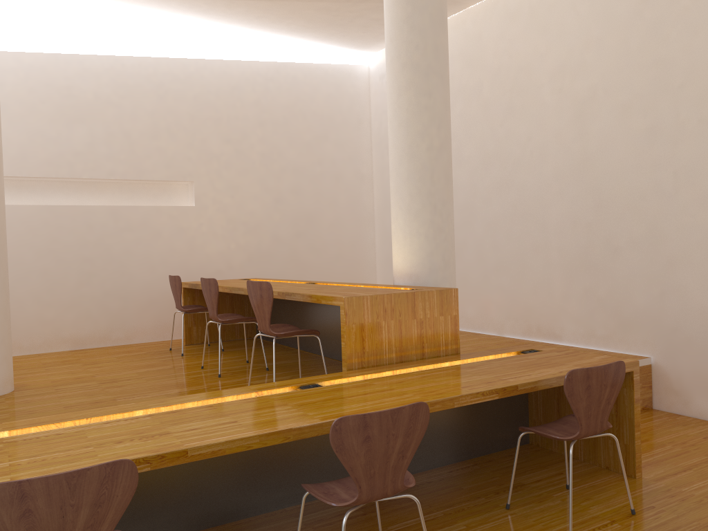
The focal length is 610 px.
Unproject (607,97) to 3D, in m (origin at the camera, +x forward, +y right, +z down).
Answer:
(4.67, 1.93, -1.28)

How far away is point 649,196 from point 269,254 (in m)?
3.96

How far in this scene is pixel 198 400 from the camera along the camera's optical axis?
2616 mm

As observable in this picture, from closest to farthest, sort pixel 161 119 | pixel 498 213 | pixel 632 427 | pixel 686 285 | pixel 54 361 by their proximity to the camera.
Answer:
pixel 632 427 < pixel 686 285 < pixel 54 361 < pixel 498 213 < pixel 161 119

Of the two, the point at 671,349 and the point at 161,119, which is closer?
the point at 671,349

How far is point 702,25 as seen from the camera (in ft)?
13.2

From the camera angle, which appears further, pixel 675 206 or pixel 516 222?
pixel 516 222

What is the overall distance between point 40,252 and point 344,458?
4797 millimetres

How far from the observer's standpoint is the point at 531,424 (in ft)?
12.3

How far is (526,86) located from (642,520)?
380 cm

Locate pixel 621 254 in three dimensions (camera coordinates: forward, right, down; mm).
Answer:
(4620, 2019, -86)

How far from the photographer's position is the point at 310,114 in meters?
7.13

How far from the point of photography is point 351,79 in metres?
7.41

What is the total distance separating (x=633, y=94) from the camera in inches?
176

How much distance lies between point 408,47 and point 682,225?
7.29 ft

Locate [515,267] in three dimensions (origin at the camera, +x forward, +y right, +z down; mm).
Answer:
(5568, 1466, 16)

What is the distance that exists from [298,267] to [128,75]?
2677 mm

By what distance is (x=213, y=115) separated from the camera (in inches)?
258

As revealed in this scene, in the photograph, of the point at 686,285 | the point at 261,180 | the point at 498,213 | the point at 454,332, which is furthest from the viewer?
the point at 261,180

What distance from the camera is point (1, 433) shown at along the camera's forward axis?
7.35 ft

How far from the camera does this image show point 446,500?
296cm

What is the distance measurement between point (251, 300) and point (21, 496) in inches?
89.5
